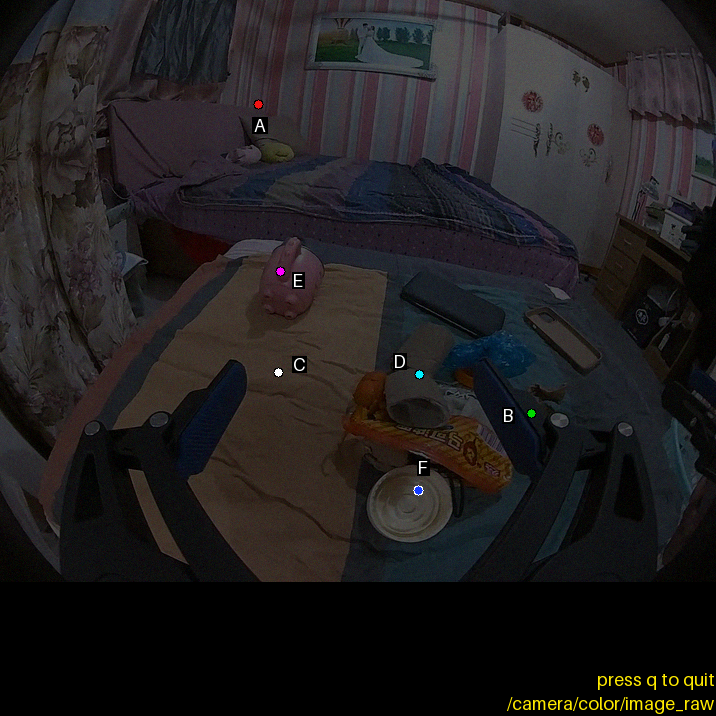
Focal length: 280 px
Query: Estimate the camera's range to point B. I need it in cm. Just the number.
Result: 6.6
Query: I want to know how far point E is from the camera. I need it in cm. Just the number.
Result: 30.7
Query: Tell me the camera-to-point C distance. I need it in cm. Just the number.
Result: 25.8
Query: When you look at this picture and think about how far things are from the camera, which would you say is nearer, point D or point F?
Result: point F
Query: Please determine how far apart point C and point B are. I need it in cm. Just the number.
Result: 23.8
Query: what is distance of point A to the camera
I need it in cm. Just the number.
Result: 233.8
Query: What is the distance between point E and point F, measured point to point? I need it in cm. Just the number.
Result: 25.9
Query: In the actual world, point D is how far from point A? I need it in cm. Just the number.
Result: 310.2
